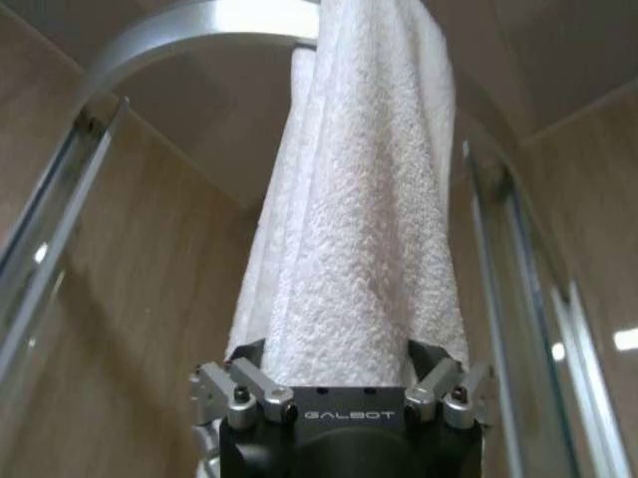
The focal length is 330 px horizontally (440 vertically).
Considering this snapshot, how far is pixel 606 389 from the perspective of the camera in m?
0.624

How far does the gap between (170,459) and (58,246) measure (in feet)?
1.931

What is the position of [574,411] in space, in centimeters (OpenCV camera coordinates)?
(50.1, 25.5, 63.3)

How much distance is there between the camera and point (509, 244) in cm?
47.3

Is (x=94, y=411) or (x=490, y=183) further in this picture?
(x=94, y=411)

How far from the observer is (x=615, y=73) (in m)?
0.816

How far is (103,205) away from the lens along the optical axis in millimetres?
796

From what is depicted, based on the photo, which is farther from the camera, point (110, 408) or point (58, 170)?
point (110, 408)

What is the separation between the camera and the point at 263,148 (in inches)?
36.87

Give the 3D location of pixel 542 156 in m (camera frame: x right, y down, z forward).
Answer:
(0.636, -0.180, 0.925)

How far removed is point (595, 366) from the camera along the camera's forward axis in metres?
0.644

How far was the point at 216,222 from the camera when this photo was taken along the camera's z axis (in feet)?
3.336

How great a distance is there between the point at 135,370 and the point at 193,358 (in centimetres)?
15.2

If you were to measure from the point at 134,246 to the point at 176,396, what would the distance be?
317mm

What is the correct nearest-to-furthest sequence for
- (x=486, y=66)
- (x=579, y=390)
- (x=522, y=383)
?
(x=522, y=383)
(x=579, y=390)
(x=486, y=66)

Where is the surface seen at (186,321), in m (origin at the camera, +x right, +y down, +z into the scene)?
(-0.378, 0.170, 0.905)

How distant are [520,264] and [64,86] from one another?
3.347 feet

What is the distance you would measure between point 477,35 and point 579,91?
0.329 metres

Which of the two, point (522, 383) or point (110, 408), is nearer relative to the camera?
point (522, 383)

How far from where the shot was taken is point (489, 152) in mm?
515

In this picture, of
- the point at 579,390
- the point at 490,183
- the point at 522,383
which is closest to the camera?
the point at 522,383

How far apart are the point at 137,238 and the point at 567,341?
40.89 inches

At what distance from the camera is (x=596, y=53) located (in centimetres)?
78.7
